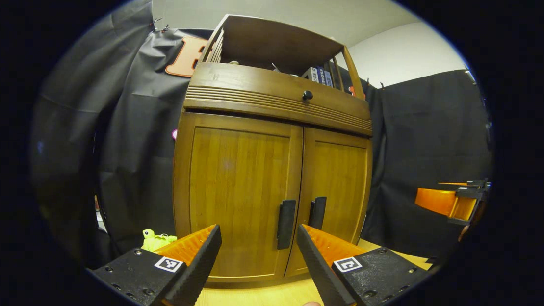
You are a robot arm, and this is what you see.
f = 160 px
Does the spot at column 211, row 110 sit beyond the 500 mm mark from the camera? (Y/N)
N.

Along the viewing direction, how far away is the spot at column 127, row 152 (mm)? Number only.
401

Tell me how far into the scene the spot at column 369, row 210 sits, measured from the camera. Answer in mm. Number only.
904

Compute the norm of the vector from the spot at column 127, row 152 to the spot at column 246, row 193. Answer in mm. Number only.
504

